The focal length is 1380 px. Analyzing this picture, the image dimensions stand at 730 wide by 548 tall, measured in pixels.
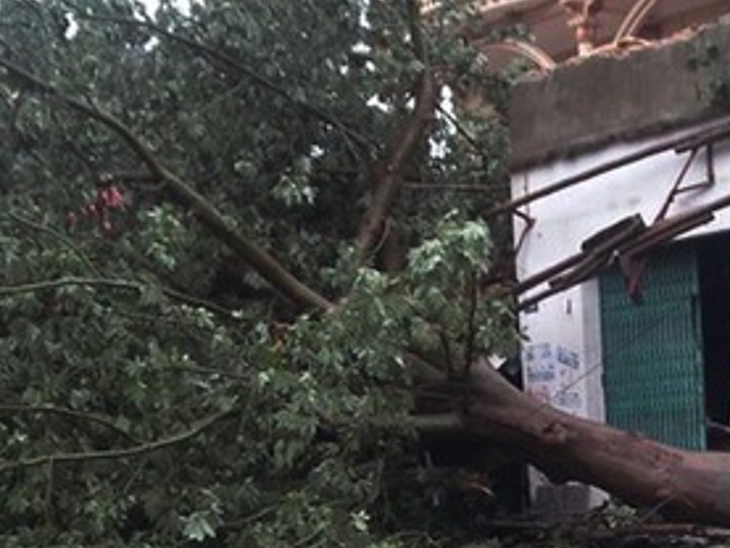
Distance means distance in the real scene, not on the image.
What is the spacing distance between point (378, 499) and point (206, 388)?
1.76m

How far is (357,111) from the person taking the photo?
12.5 meters

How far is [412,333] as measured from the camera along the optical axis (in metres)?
9.74

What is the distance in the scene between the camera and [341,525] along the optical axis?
9441 mm

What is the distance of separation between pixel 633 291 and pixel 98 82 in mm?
4991

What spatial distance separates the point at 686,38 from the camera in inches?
475

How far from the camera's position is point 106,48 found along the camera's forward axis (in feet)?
39.6

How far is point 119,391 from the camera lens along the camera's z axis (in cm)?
994

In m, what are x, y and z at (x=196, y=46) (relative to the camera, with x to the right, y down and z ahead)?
(-1.41, -1.91, 11.95)

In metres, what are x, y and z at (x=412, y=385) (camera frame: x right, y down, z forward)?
(0.36, 0.85, 10.50)

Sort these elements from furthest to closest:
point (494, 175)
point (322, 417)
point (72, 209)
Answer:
point (494, 175)
point (72, 209)
point (322, 417)

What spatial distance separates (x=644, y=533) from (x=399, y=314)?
2791 millimetres

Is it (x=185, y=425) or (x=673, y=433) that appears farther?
(x=673, y=433)

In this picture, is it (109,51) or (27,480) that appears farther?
(109,51)

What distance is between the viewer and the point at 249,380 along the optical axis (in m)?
9.69

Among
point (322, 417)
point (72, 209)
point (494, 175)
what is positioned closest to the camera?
point (322, 417)

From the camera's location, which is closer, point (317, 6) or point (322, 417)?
point (322, 417)

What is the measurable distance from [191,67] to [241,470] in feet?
13.0

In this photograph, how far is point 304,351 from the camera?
9.68 meters

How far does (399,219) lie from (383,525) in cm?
307

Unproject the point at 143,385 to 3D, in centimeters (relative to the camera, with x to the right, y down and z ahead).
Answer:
(-153, 78, 975)

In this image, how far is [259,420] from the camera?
9693 mm

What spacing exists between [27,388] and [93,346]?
54 centimetres
